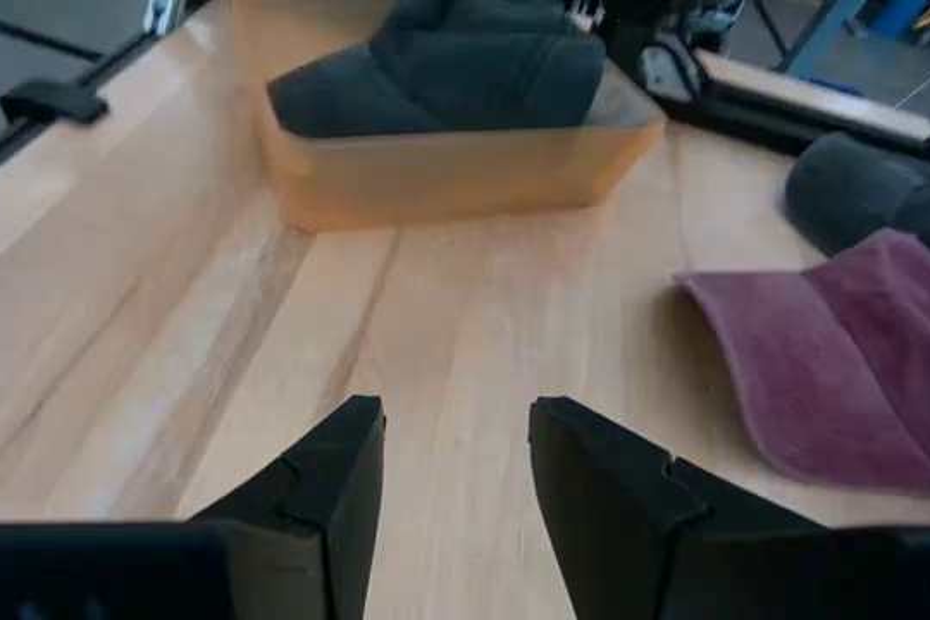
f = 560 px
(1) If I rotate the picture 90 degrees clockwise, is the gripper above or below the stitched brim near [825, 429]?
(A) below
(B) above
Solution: B
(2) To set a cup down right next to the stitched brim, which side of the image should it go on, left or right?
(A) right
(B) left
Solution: A
